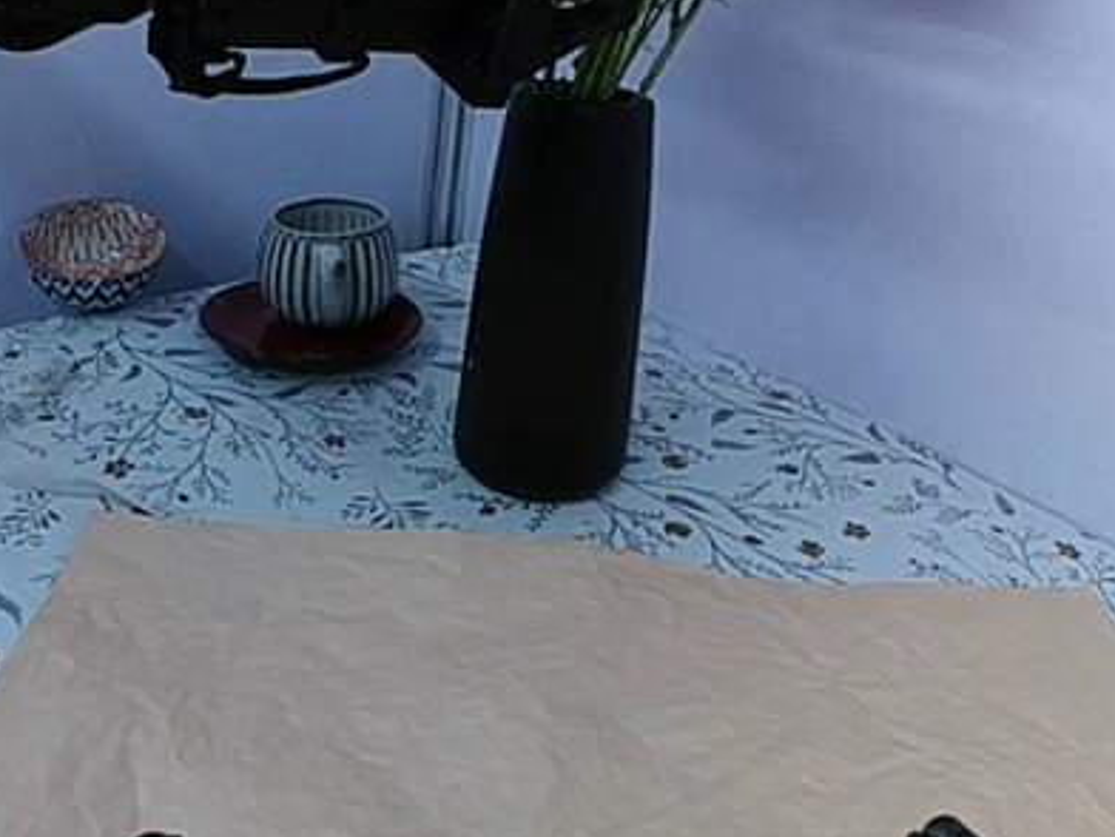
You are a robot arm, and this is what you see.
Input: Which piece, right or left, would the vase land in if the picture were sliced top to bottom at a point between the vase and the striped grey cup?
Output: right
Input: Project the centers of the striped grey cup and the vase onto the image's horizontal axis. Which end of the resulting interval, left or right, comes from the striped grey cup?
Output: left
